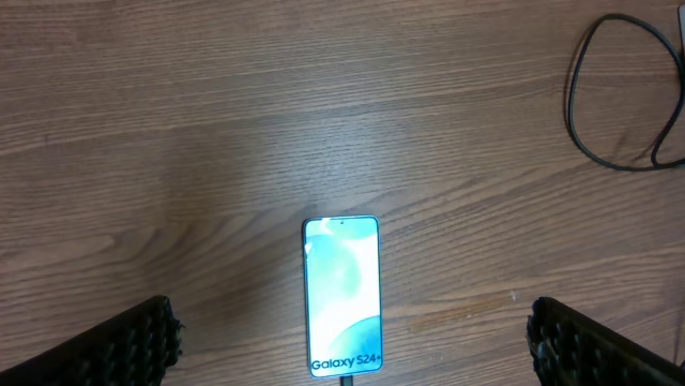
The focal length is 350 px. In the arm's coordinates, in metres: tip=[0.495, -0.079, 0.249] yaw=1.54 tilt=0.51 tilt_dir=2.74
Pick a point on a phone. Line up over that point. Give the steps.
Phone: at (340, 242)
Spot straight below the gripper: (289, 232)
Gap right in the picture ≈ 0.049 m
Gap up in the picture ≈ -0.009 m
Picture right, in the arm's axes = (cos(yaw), sin(yaw)) = (cos(1.54), sin(1.54)) = (0.031, 1.000)
Picture up, in the arm's axes = (-sin(yaw), cos(yaw)) = (-1.000, 0.031)
Move = gap right × picture right + gap up × picture up = 0.049 × (0.031, 1.000) + (-0.009) × (-1.000, 0.031) = (0.011, 0.049) m
Goal = tip + move = (0.495, -0.079) + (0.011, 0.049) = (0.506, -0.030) m
Distance to move = √(0.011² + 0.049²) = 0.050 m
Lined up to begin with (within 0.02 m)? 0.050 ≥ 0.02, so no
